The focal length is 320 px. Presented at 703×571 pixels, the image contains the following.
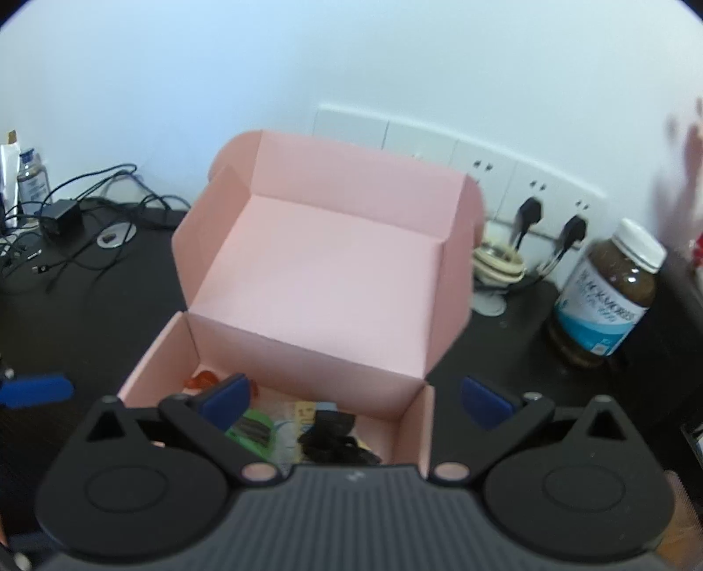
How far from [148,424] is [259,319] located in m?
0.140

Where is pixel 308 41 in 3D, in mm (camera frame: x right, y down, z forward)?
(-50, -291, 280)

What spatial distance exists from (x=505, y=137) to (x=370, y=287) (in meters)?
0.282

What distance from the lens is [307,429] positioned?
0.671ft

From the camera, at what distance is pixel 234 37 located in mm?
273

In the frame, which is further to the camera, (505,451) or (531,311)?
(531,311)

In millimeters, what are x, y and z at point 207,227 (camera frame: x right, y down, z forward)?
(-99, -48, 201)

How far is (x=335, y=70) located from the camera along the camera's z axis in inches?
11.97

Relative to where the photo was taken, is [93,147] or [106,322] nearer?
[106,322]

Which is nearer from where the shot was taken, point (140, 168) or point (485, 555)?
point (485, 555)

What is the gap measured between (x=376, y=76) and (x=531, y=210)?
26.2 cm

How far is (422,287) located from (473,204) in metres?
0.070

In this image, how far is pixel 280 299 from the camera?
8.55 inches

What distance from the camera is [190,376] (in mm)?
226

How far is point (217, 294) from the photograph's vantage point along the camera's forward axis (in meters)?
0.215

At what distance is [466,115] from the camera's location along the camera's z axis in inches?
12.79

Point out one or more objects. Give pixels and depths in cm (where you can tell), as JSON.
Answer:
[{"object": "coiled cable", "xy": [500, 263]}, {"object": "box", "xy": [307, 355], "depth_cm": 21.0}, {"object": "brown supplement jar", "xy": [606, 299], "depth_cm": 25.8}]

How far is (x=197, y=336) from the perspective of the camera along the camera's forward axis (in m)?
0.221
